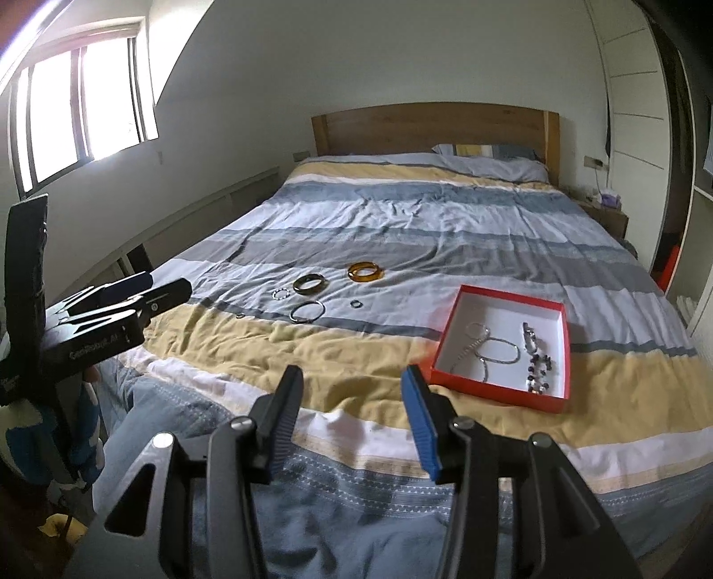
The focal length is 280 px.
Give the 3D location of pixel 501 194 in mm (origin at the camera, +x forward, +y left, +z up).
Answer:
(1080, -696, 492)

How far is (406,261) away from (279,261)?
1.136 ft

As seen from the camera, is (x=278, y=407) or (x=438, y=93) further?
(x=438, y=93)

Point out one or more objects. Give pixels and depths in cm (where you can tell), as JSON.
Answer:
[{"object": "red box", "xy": [450, 334], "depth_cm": 43.6}, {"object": "window", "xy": [85, 112]}, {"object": "dark bangle", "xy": [311, 284]}, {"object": "beaded bracelet", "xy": [537, 363]}, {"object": "amber bangle", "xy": [366, 272]}, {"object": "silver hoop", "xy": [306, 311]}]

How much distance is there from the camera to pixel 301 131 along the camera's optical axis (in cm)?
196.5

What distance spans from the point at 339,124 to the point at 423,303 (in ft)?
6.177

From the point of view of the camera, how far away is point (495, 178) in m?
1.338

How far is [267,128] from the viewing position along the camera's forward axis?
197.3 centimetres

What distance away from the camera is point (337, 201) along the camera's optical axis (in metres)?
1.175

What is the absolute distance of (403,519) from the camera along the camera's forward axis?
0.682 ft

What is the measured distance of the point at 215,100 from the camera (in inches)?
55.53

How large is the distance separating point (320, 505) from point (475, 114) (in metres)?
2.089

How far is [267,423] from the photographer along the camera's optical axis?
0.250 feet

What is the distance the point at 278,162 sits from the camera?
2201 mm

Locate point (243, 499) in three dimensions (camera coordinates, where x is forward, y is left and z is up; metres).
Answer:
(0.047, 0.025, -0.047)

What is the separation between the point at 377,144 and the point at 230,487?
2121 mm

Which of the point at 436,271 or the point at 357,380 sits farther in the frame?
the point at 436,271

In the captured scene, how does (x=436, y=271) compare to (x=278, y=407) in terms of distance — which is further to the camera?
(x=436, y=271)
